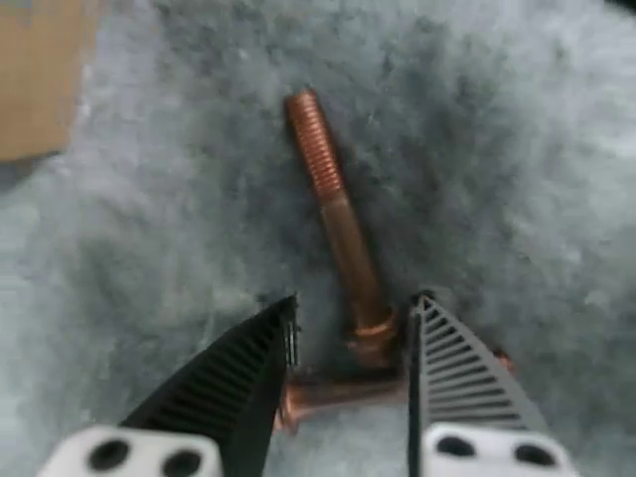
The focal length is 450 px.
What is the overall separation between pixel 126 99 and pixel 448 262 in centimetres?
11.9

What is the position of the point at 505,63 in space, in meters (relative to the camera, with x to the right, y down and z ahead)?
(0.055, -0.051, 0.131)

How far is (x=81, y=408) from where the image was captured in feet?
0.591

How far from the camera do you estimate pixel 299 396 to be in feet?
0.476

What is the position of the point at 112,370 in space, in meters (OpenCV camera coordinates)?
(-0.079, 0.051, 0.174)

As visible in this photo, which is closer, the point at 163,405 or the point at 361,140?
the point at 163,405

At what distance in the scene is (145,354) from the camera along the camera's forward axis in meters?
0.170

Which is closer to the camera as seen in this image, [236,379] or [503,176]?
[236,379]

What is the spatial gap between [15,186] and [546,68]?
182mm

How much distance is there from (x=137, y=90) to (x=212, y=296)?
74 millimetres

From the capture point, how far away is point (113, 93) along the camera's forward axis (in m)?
0.150

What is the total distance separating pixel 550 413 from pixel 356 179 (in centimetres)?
10.2

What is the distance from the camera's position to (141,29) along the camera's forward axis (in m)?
0.144

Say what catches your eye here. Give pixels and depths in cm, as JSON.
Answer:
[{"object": "copper bolt", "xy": [333, 209], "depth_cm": 13.8}]

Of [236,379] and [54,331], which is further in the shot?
[54,331]

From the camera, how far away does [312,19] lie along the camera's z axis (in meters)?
0.136

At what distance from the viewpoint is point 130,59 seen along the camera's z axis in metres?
0.147

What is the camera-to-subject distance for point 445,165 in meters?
0.139
